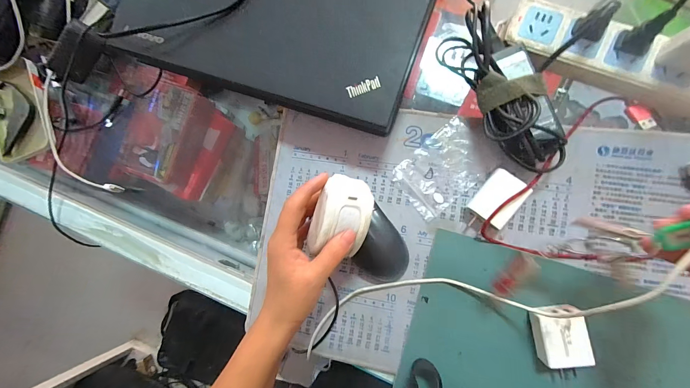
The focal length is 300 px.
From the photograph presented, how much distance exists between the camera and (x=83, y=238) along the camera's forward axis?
0.407 metres

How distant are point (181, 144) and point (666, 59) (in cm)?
59.5

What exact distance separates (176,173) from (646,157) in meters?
0.599

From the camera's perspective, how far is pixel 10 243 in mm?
1488

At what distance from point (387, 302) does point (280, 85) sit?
26.1cm

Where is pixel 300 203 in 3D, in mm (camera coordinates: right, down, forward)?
(-38, 8, 250)

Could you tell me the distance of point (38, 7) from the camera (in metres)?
0.404

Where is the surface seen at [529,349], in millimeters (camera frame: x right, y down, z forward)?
(189, 159, 304)

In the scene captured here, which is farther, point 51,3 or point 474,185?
point 51,3

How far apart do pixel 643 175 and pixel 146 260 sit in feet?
1.891

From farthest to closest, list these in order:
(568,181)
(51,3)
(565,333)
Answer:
(51,3)
(568,181)
(565,333)

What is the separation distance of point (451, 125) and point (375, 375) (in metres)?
0.295

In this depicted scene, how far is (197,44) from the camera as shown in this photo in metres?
0.321

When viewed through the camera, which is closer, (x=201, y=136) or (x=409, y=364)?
(x=409, y=364)

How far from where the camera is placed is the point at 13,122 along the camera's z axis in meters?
0.426

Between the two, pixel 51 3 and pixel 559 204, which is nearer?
pixel 559 204

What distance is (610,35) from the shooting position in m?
0.288

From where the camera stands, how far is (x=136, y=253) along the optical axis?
1.295ft

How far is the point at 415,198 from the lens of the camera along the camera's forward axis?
334 mm

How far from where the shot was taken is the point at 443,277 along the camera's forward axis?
0.323 metres

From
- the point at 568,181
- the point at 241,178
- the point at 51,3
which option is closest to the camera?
the point at 568,181

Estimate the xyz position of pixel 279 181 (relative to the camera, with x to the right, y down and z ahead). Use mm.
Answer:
(-79, -15, 361)

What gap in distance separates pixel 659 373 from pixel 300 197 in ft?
1.259
